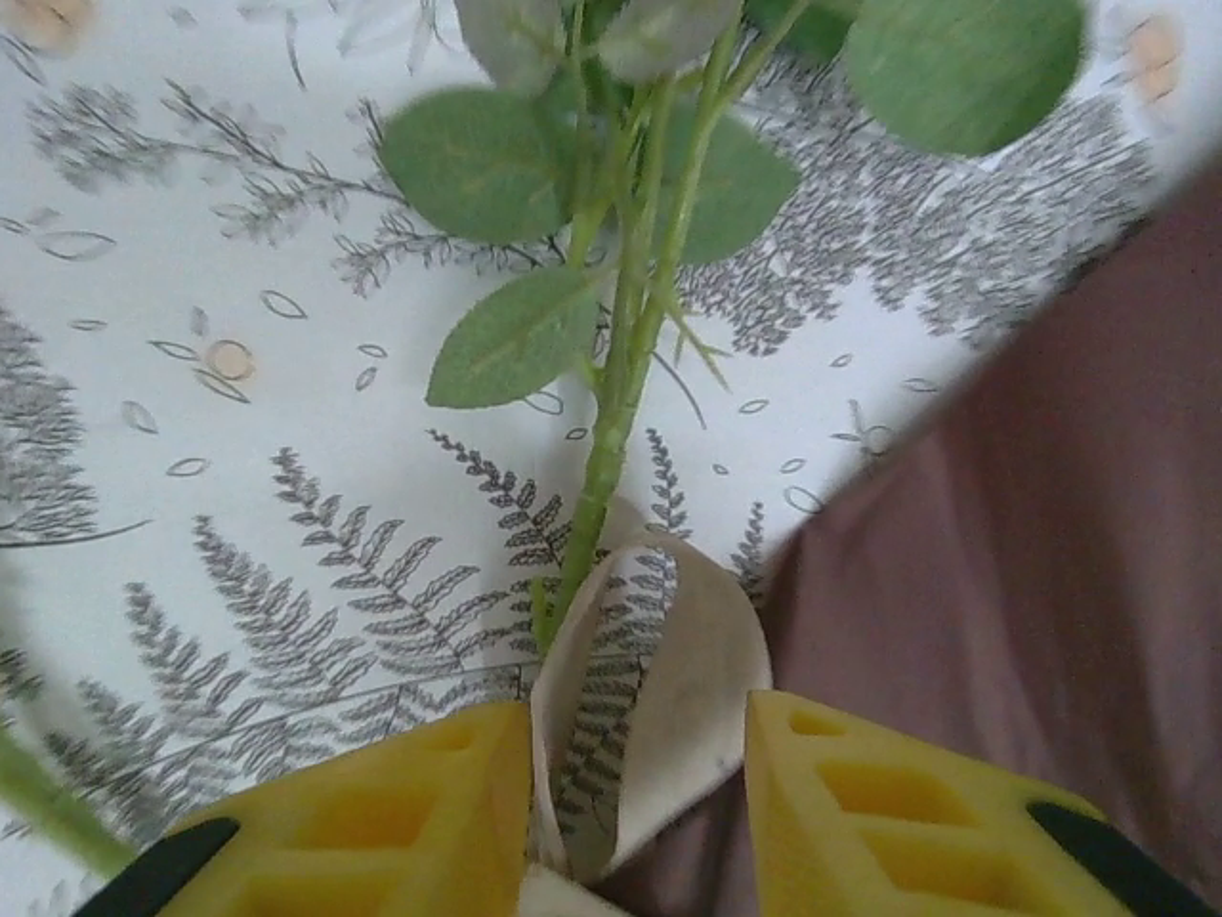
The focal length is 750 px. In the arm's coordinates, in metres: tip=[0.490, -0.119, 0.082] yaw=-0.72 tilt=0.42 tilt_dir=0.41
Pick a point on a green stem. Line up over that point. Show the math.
Green stem: pixel (621, 365)
Spot straight below the gripper: (582, 622)
Gap right in the picture ≈ 0.007 m
Gap up in the picture ≈ 0.048 m
Picture right, in the arm's axes = (cos(yaw), sin(yaw)) = (cos(-0.72), sin(-0.72)) = (0.752, -0.659)
Picture up, in the arm's axes = (-sin(yaw), cos(yaw)) = (0.659, 0.752)
Move = gap right × picture right + gap up × picture up = 0.007 × (0.752, -0.659) + 0.048 × (0.659, 0.752) = (0.037, 0.031) m
Target = tip + move = (0.490, -0.119) + (0.037, 0.031) = (0.527, -0.088) m
Length of the move = √(0.037² + 0.031²) = 0.048 m
Lined up before moving (within 0.02 m)? 0.048 ≥ 0.02, so no
